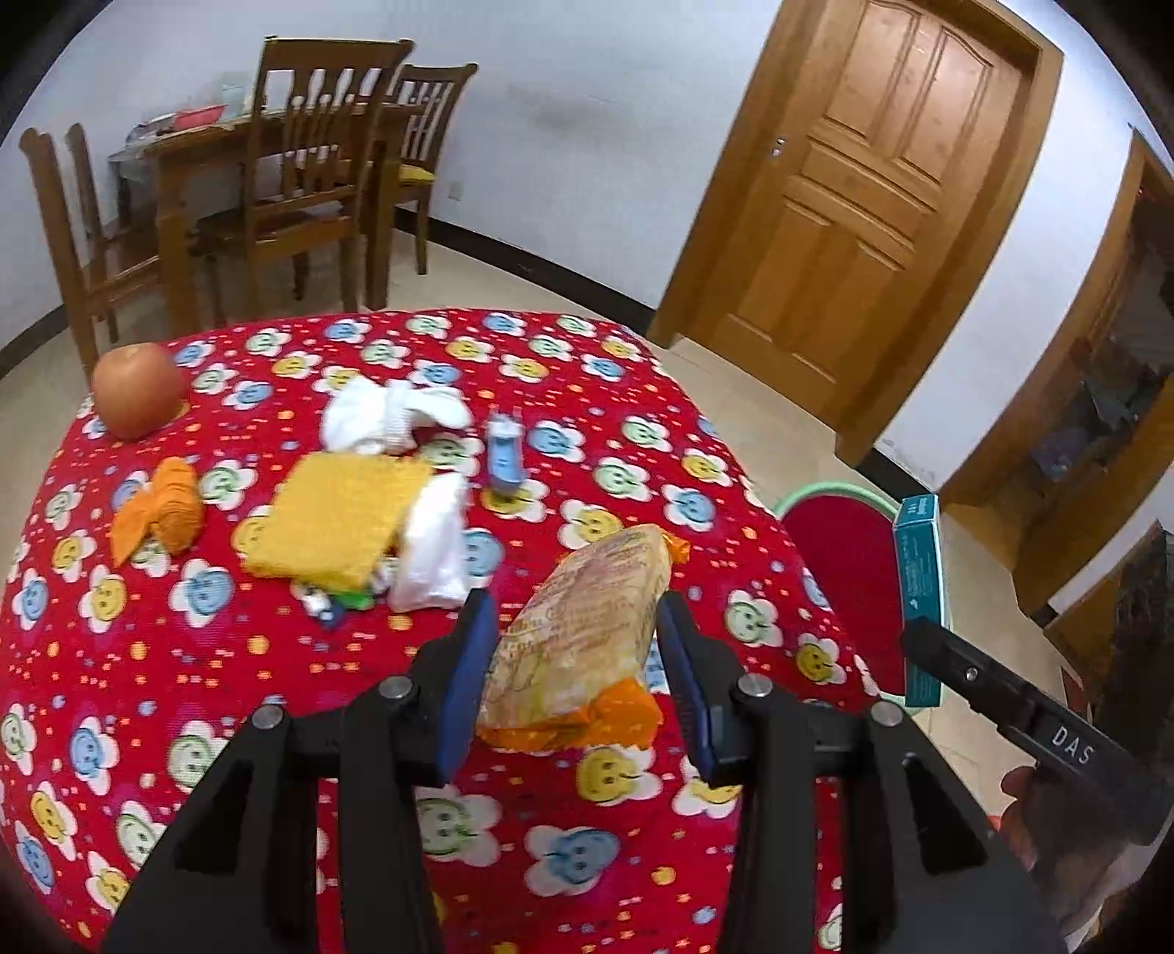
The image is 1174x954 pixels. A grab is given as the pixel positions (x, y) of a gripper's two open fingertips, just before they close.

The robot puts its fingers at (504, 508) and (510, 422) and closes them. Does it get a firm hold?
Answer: Yes

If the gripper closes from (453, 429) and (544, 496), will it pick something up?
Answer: No

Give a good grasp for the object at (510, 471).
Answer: [[478, 420], [518, 508]]

